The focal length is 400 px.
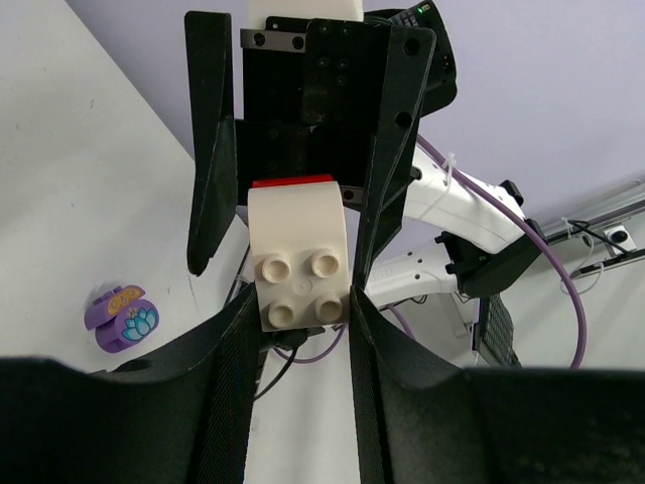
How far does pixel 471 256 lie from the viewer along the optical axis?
0.489 meters

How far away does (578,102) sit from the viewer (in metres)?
0.669

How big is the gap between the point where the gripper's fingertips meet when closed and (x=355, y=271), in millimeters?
25

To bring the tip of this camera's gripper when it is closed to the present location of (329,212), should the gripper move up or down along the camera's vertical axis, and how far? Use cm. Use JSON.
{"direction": "up", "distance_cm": 2.8}

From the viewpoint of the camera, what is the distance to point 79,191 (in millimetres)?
471

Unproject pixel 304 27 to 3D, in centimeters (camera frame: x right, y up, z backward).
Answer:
(-0.8, 10.8, -19.5)

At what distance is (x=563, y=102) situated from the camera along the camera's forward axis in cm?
67.0

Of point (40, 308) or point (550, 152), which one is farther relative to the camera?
point (550, 152)

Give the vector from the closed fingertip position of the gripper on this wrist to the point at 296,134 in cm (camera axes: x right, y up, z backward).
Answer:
(-0.7, 7.6, -6.0)

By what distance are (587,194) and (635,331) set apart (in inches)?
21.73

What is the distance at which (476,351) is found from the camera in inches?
27.92

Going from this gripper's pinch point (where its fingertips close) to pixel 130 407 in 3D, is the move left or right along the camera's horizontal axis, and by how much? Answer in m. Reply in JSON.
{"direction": "left", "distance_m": 0.017}

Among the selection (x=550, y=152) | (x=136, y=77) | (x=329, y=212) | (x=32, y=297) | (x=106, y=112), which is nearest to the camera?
(x=329, y=212)

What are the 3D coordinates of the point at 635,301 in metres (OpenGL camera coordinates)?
(0.814, -0.149, -1.009)

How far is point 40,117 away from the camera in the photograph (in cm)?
46.5

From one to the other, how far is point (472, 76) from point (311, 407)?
25.56 inches

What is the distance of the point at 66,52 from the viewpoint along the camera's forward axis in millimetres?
545

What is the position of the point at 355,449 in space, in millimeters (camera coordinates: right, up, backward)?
(71, -425, -813)

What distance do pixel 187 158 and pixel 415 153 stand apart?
1.550ft

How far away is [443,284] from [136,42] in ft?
2.008

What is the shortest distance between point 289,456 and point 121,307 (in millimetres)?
375

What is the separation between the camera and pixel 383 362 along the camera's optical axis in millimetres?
77

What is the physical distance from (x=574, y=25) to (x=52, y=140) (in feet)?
2.464

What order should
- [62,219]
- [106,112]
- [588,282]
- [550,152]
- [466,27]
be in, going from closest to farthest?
[62,219] → [106,112] → [466,27] → [550,152] → [588,282]

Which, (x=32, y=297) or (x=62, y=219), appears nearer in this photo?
(x=32, y=297)

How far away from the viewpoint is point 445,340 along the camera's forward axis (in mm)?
1084

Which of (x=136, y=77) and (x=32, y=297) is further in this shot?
(x=136, y=77)
